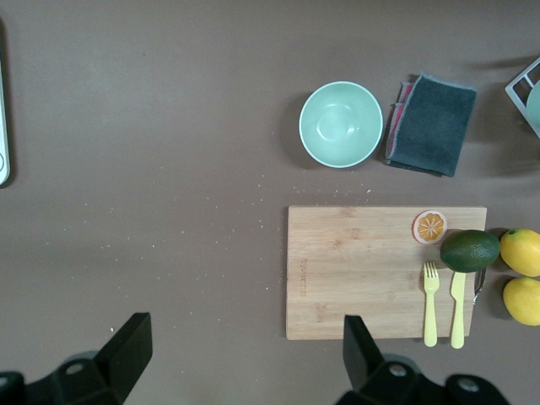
From the wrist camera, does the green bowl at x=340, y=126 show up left or right of the gripper?
right
Please estimate how far the wooden cutting board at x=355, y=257 lies ahead of the gripper tips along its pointing axis.
368 millimeters
tcp to the green bowl at x=340, y=126 along the approach axis, how far
352 millimeters
side-to-side offset of the wooden cutting board from fingertips
right 152 millimeters
